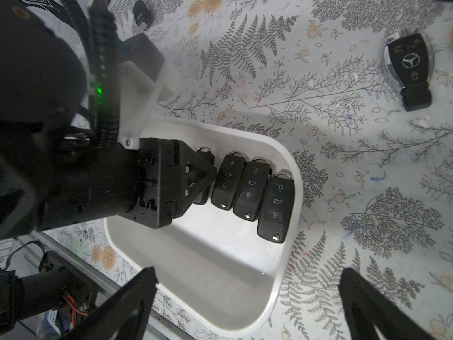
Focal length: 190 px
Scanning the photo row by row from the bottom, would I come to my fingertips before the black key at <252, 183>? Yes.
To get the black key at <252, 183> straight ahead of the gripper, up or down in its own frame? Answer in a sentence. For pointing at the black key at <252, 183>, the required vertical shift in the tool frame is down.
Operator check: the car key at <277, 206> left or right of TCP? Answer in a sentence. From the hand's current position, the car key at <277, 206> is to the right.
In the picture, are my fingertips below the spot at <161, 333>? No.
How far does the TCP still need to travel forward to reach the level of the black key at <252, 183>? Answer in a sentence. In the pointing direction, the distance still to close between the jaws and the black key at <252, 183> is 0.126 m.
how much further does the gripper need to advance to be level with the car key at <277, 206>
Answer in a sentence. Along where the gripper points, the separation between its tips and the car key at <277, 206> is 0.102 m.
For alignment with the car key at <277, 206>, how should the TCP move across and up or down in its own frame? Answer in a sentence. The sideways and vertical offset from the gripper's axis to the car key at <277, 206> is 0.031 m right and 0.034 m down.
